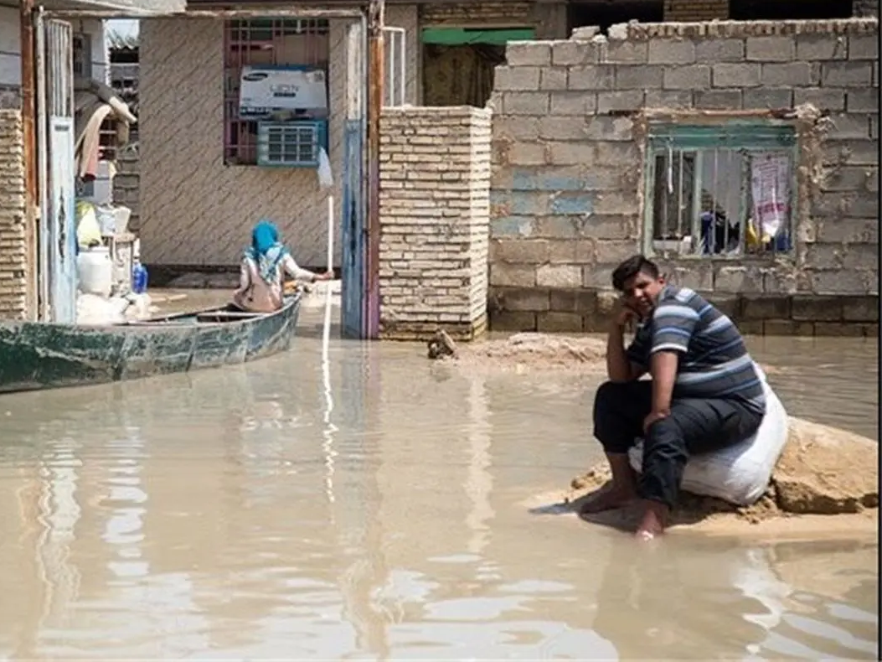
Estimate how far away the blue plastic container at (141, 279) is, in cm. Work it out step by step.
Edge pixels: (138, 261), (138, 294)
Actual size ~ 37.9 cm
Size in pixels = 294 - 261 = 33 px
Focal length ~ 1810 px
Distance = focal length * actual size / size in pixels = 1810 * 37.9 / 33 = 2078.8 cm
